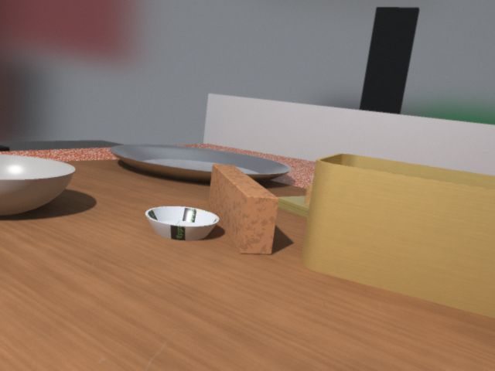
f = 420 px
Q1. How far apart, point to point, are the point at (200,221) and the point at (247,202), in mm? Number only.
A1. 63

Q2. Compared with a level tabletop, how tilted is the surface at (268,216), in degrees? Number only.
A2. 90

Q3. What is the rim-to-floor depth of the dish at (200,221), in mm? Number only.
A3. 9

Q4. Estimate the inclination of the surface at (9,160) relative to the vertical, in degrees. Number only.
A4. 17

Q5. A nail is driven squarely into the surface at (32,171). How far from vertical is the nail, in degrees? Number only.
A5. 60

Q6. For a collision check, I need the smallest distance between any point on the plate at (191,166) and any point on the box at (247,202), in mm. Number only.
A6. 64

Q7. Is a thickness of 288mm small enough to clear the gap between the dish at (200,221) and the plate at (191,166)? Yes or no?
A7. no

